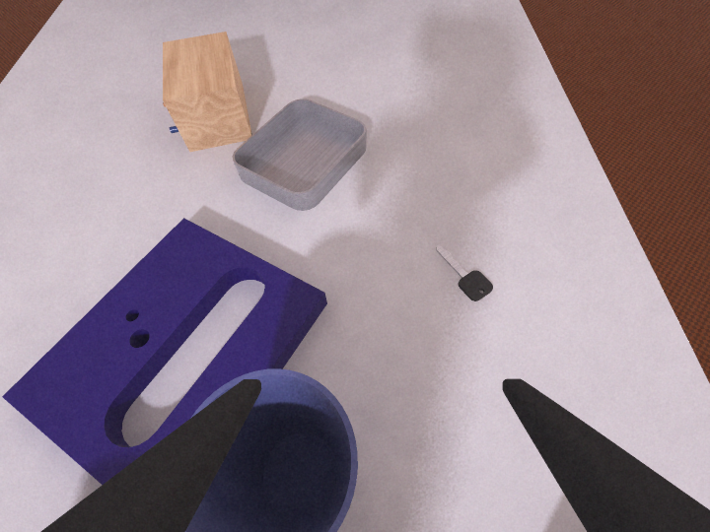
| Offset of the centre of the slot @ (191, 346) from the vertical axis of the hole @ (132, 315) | 5 cm |
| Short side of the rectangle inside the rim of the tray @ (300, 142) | 9 cm |
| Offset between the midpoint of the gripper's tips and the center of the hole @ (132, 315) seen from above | 18 cm |
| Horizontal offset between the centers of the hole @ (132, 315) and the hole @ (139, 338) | 2 cm |
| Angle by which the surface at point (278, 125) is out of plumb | 1 degree |
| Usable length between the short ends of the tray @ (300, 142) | 10 cm |
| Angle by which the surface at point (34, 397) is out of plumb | 90 degrees |
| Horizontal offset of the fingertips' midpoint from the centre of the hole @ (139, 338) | 17 cm |
